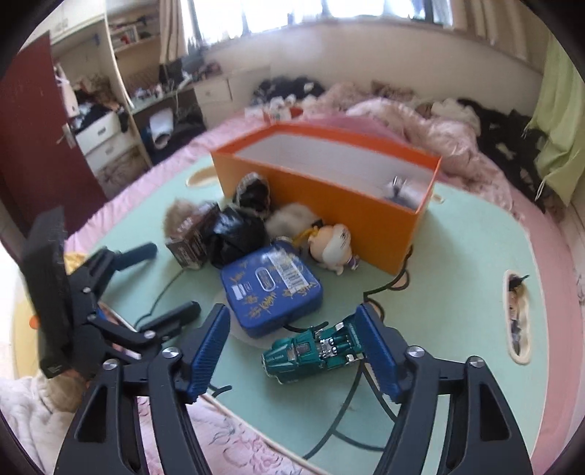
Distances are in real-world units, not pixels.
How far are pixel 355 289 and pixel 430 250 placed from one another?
3.85 inches

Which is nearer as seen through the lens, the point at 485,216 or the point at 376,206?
the point at 376,206

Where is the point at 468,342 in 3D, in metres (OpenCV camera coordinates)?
(0.142, 0.075, 0.129)

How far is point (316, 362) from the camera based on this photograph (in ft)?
0.40

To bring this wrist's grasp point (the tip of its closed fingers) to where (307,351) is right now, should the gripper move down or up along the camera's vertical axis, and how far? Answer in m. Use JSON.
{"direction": "down", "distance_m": 0.026}

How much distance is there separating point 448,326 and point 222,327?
0.17m

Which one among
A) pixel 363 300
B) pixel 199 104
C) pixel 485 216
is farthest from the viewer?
pixel 199 104

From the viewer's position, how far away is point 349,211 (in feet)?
0.54

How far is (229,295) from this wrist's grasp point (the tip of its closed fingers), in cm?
5.7

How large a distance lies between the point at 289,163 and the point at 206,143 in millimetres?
843

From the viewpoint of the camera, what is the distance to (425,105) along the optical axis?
31.18 inches

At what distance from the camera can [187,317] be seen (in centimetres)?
16.1

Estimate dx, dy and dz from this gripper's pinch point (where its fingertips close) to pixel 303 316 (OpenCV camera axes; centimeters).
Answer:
(0.7, 1.4, 3.5)

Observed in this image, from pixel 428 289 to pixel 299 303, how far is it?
0.12 meters

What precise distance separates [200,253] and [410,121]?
2.022 ft

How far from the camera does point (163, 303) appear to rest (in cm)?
18.5

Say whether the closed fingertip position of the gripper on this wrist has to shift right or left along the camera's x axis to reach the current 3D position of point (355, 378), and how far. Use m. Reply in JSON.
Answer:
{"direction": "right", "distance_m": 0.042}

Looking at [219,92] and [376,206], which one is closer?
[376,206]

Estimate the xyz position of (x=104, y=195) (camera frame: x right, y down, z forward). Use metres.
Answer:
(-1.413, -0.407, 1.222)

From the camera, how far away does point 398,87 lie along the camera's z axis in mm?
883

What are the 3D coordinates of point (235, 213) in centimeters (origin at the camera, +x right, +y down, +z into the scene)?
(-5.1, -3.2, 19.7)

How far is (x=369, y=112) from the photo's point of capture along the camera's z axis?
1.617 ft

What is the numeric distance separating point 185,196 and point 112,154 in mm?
1750

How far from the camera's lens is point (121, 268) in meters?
0.20

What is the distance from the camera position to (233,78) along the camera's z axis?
107.7 centimetres

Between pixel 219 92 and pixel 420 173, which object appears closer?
pixel 420 173

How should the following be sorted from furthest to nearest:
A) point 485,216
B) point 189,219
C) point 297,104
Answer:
point 297,104
point 485,216
point 189,219
